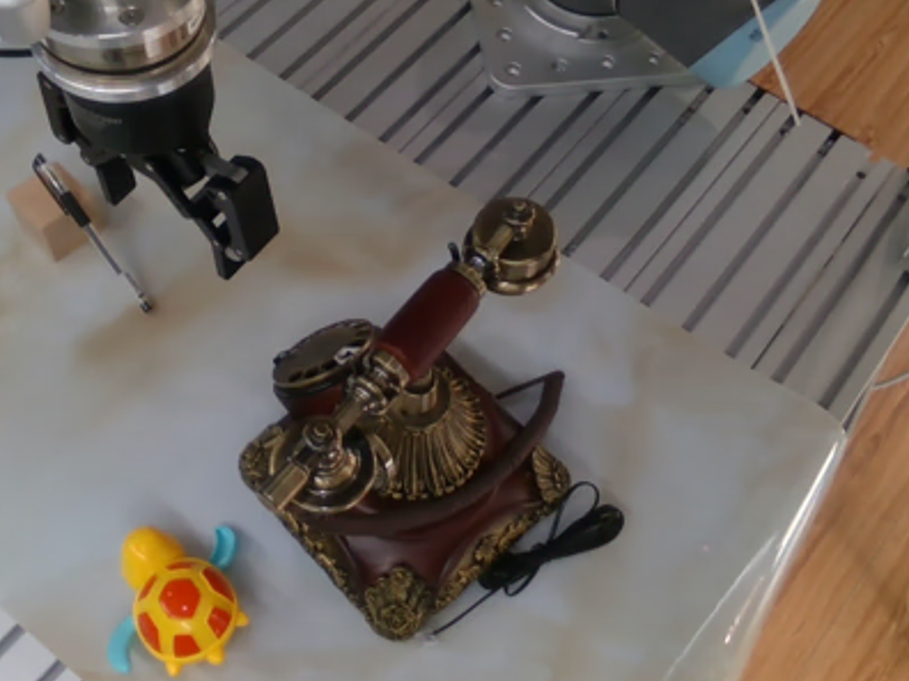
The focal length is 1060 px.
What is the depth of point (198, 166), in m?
0.547
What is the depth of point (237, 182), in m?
0.537
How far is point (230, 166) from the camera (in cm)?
54.1
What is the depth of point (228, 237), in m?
0.585
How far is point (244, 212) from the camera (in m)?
0.552
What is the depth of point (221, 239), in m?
0.582
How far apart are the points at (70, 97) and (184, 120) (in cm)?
5.5
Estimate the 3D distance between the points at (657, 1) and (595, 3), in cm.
9.3
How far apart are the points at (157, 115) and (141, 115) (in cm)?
0.8
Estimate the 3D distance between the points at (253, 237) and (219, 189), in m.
0.047
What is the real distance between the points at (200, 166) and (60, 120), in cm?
10.8
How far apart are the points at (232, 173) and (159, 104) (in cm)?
5.3
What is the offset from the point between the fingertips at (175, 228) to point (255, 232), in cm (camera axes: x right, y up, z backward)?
5.6, -0.9, 6.8
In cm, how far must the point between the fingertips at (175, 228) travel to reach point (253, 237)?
8.9
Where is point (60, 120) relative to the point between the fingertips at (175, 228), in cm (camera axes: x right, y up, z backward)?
-5.7, 5.7, 4.2
